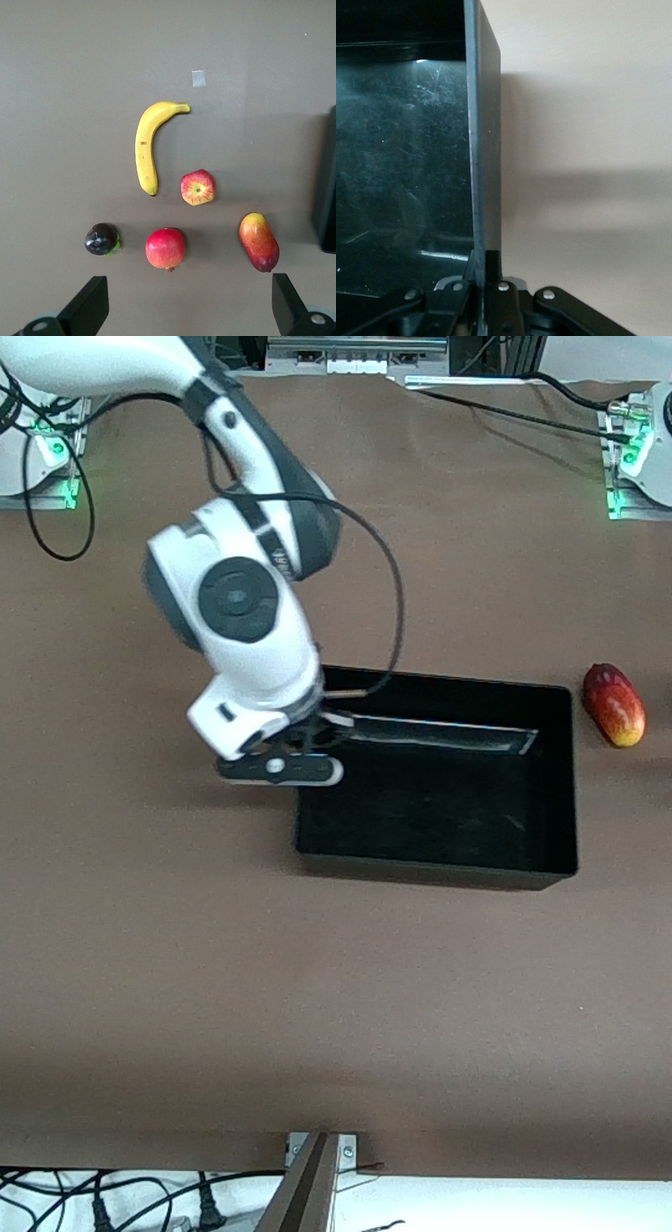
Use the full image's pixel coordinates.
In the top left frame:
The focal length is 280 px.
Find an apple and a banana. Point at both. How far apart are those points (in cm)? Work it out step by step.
Apple: pixel (199, 188), depth ~ 50.9 cm
Banana: pixel (148, 147), depth ~ 52.6 cm
Offset across the image ~ 12.4 cm
Depth offset = 52.6 - 50.9 = 1.7 cm
Straight-line distance = sqrt(offset across the image**2 + depth offset**2) = sqrt(12.4**2 + 1.7**2) = 12.5 cm
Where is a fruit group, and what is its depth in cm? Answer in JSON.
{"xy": [166, 248], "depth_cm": 52.2}
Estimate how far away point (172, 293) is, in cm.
60.5
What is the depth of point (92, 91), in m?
0.543
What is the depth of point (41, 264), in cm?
60.2
